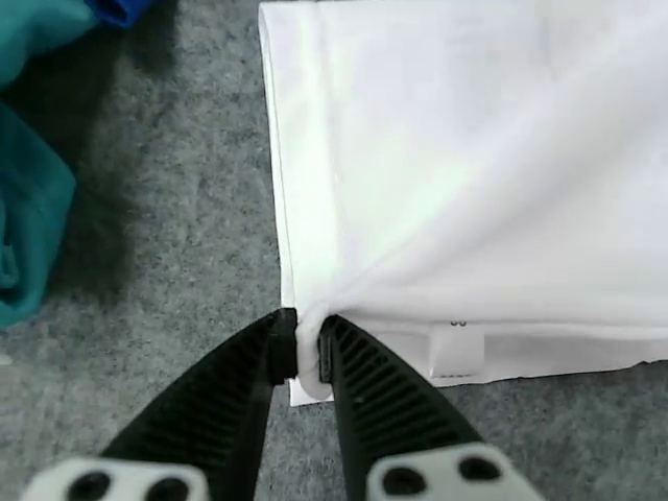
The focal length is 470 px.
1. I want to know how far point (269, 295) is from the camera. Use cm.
Roughly 18 cm.
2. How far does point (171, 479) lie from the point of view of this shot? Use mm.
That's 71 mm.
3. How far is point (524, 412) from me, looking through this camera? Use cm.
Point (524, 412) sits about 18 cm away.
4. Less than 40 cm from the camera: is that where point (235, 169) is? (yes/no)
yes
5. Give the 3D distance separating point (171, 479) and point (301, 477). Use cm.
That's roughly 12 cm.
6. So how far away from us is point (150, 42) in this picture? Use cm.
Point (150, 42) sits about 18 cm away.
